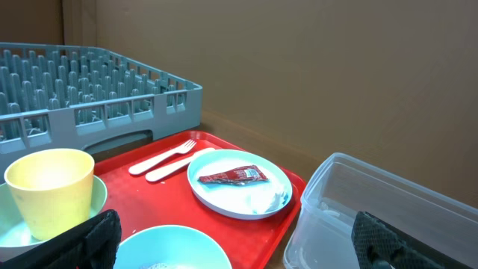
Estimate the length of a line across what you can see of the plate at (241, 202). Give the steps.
Physical span ≈ 17.9 cm
Opposite edges: (188, 167), (289, 201)
Span in the image = √((289 − 188)² + (201 − 167)²) = 107 px
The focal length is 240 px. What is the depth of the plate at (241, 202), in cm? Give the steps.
Distance = focal length × physical span ÷ span in the image = 240 × 17.9 ÷ 107 = 40.1 cm
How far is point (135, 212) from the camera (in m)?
0.329
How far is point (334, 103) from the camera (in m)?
0.559
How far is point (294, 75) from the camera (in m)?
0.589
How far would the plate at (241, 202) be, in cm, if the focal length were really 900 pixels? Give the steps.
Distance = focal length × physical span ÷ span in the image = 900 × 17.9 ÷ 107 = 150.6 cm
